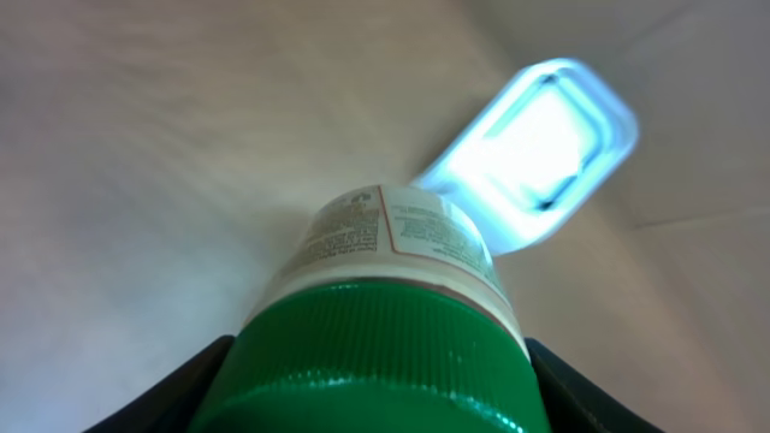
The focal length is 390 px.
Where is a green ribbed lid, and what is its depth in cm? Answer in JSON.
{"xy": [369, 355], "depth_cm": 6.0}
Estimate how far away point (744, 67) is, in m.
0.23
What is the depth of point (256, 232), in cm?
28.5
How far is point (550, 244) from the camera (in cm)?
34.6
